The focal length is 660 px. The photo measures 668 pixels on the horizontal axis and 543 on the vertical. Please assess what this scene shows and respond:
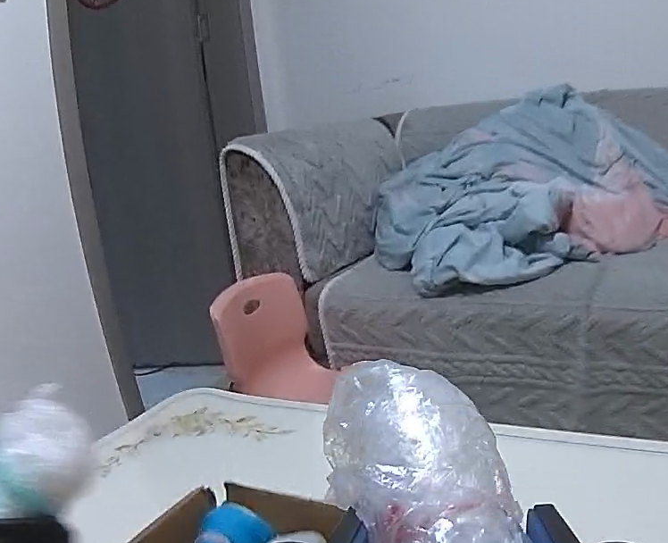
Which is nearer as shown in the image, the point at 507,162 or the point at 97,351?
the point at 507,162

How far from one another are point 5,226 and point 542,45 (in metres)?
1.47

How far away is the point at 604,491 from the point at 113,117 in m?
2.25

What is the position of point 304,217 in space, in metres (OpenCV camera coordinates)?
(-0.070, -0.123, 1.517)

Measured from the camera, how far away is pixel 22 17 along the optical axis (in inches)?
57.15

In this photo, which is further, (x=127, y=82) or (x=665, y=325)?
(x=127, y=82)

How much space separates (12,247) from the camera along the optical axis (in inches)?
57.39

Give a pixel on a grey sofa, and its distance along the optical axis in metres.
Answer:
(635, 296), 1.119 metres

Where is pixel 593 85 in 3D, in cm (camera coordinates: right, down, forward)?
(68.4, -52.9, 167.6)

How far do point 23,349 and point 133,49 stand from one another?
123.3cm

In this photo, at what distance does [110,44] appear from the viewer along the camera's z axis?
2.27m

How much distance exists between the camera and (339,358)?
1.47 m

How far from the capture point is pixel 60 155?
157.8cm

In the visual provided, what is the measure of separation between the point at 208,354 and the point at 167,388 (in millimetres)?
215

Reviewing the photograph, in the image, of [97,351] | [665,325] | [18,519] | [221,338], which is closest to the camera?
[18,519]

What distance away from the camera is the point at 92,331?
1.65 metres

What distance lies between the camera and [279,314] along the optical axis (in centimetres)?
141.9

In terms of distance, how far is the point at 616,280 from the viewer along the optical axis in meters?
1.18
